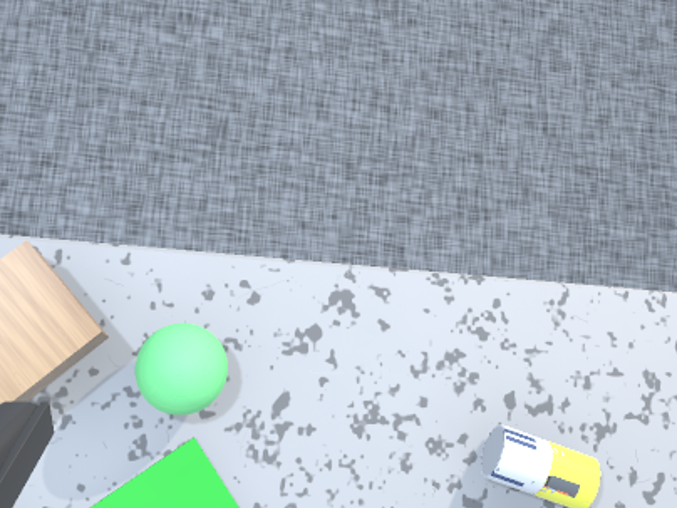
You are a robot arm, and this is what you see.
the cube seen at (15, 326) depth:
34.9 cm
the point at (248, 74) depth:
125.5 cm
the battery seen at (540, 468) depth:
40.4 cm
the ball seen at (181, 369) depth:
36.7 cm
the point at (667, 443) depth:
44.6 cm
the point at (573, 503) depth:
41.1 cm
